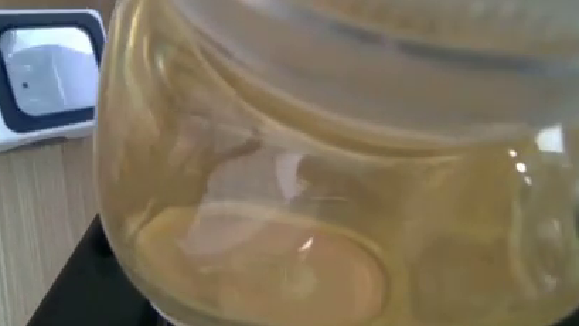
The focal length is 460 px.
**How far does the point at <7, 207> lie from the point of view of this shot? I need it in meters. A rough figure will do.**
approximately 0.34 meters

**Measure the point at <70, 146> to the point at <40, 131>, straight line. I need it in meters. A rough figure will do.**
approximately 0.08 meters

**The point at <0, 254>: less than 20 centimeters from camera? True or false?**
false

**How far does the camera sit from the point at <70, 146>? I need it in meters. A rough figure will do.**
approximately 0.39 meters

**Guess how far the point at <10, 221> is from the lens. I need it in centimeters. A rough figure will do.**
approximately 34 centimeters

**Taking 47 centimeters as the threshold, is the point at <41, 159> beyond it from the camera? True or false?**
false

